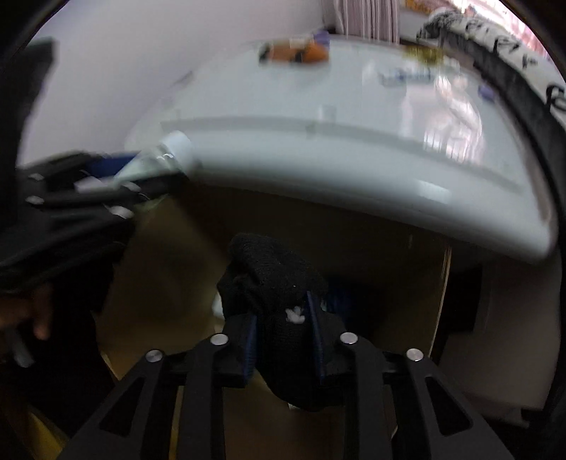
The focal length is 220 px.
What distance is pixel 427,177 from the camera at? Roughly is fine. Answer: Approximately 0.15 m
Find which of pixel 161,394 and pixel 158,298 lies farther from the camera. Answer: Pixel 158,298
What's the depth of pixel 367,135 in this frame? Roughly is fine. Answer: Approximately 0.18 m
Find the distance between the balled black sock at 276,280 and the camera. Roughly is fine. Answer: Approximately 0.11 m
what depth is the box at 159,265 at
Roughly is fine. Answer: Approximately 0.30 m
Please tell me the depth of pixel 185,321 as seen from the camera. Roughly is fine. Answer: Approximately 0.40 m
